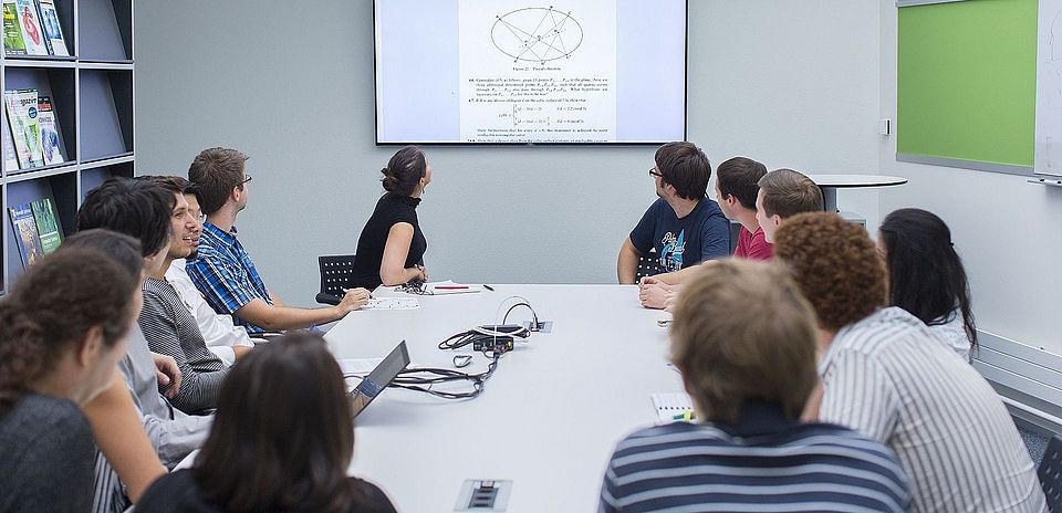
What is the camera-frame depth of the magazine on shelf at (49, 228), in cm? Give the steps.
Opposite edges: (41, 199), (54, 249)
Physical size across the view ≈ 19.4 cm
Apparent size = √((54 − 41)² + (249 − 199)²) = 52 px
Focal length ≈ 1100 px
Depth = focal length × physical size / apparent size = 1100 × 19.4 / 52 = 410.4 cm
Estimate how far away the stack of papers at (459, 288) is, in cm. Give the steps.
Opposite edges: (425, 291), (484, 287)
Physical size across the view ≈ 23.8 cm
Apparent size = √((484 − 425)² + (291 − 287)²) = 59 px
Depth = focal length × physical size / apparent size = 1100 × 23.8 / 59 = 443.7 cm
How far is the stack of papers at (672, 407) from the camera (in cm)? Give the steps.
Opposite edges: (653, 407), (692, 407)
Physical size across the view ≈ 9.3 cm
Apparent size = 692 − 653 = 39 px
Depth = focal length × physical size / apparent size = 1100 × 9.3 / 39 = 262.3 cm
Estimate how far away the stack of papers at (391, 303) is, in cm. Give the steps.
Opposite edges: (363, 305), (419, 305)
Physical size across the view ≈ 20.9 cm
Apparent size = 419 − 363 = 56 px
Depth = focal length × physical size / apparent size = 1100 × 20.9 / 56 = 410.5 cm
